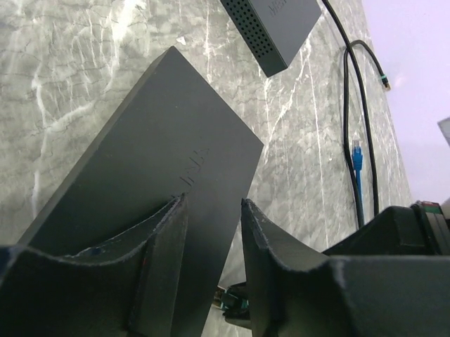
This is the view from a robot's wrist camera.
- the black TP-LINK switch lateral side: right
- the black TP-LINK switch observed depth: 26.2 centimetres
